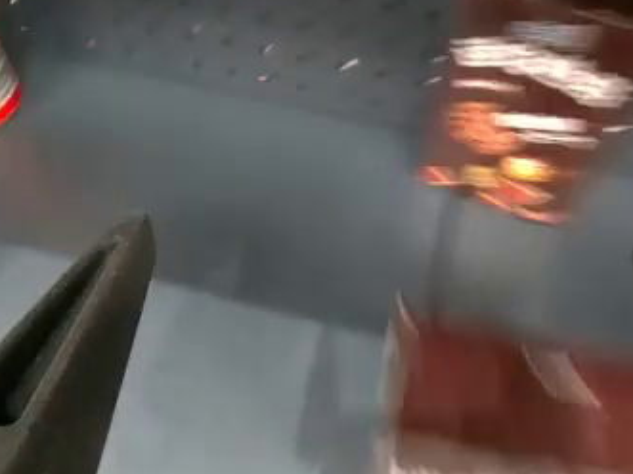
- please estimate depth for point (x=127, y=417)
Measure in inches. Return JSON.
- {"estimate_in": 13.4}
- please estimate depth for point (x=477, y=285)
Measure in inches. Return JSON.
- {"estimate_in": 15.4}
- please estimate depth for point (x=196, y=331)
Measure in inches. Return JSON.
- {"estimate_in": 14.6}
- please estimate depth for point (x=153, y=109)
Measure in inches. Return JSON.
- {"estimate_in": 19.0}
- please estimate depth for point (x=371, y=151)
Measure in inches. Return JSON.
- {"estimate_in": 18.0}
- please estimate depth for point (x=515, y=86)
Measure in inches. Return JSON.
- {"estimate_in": 13.5}
